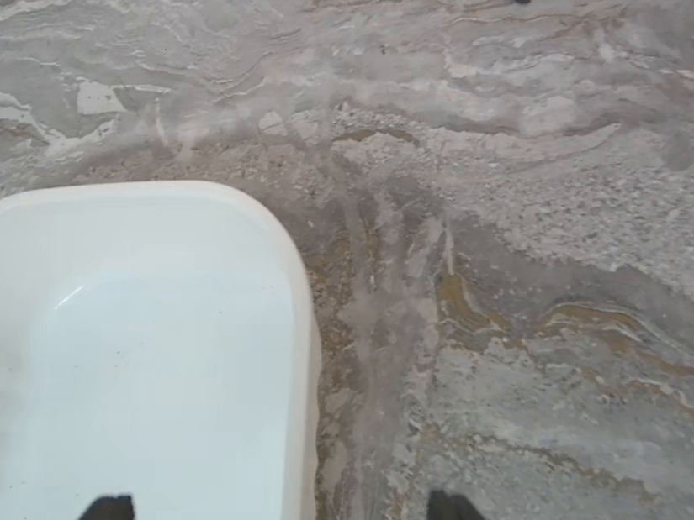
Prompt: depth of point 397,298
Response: 9.6 inches

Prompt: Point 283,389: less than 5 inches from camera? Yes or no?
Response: no

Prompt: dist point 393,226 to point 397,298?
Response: 1.2 inches

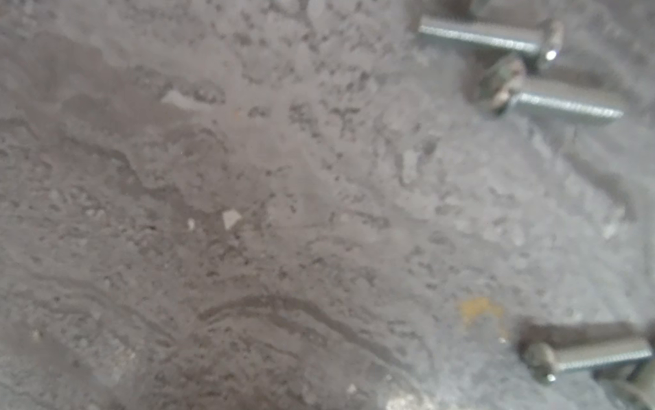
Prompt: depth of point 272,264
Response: 3.2 inches

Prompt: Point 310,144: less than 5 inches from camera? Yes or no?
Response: yes

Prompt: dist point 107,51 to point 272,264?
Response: 1.8 inches

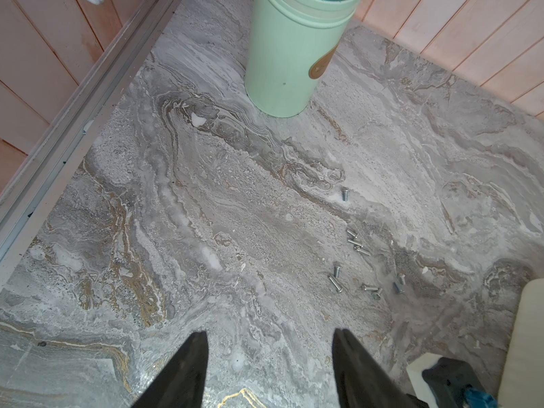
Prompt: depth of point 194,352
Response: 3.1 inches

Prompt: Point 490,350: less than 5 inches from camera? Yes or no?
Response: no

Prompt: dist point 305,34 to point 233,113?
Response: 5.6 inches

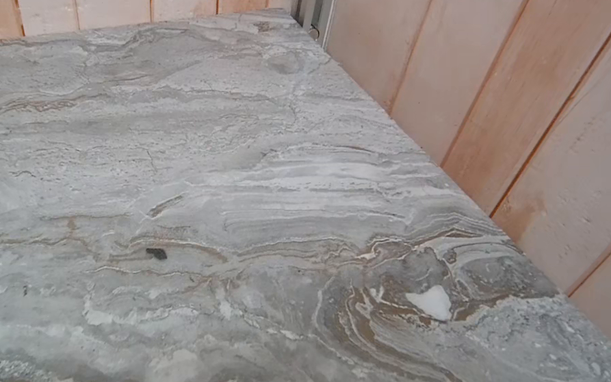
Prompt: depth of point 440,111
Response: 15.6 inches

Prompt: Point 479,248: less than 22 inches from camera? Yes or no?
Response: yes

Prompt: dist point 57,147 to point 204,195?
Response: 4.1 inches

